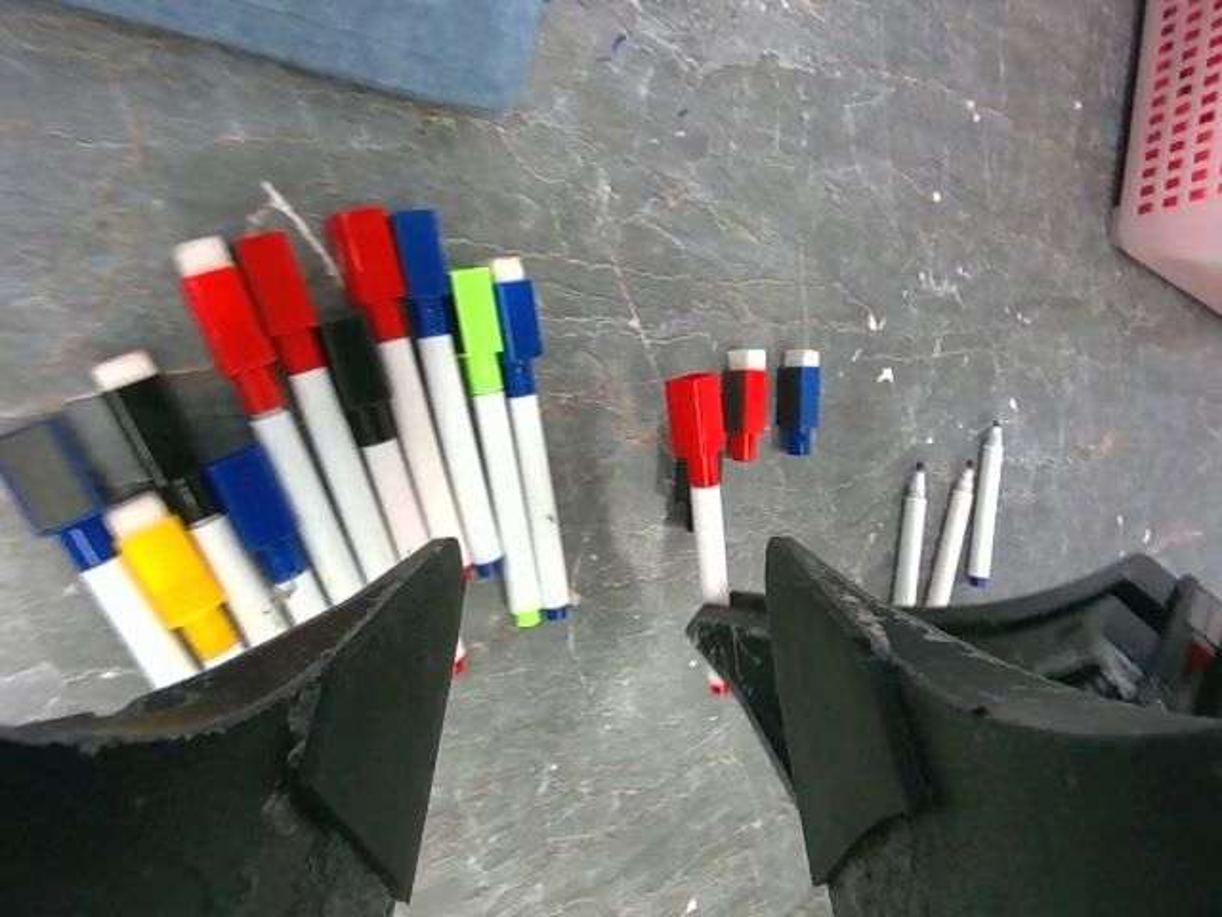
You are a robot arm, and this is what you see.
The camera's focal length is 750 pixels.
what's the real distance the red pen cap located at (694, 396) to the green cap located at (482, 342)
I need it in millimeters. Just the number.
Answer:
62
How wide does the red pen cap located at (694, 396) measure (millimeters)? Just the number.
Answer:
15
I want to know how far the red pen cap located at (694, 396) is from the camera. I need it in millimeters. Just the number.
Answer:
216
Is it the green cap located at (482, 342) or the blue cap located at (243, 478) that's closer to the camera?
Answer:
blue cap
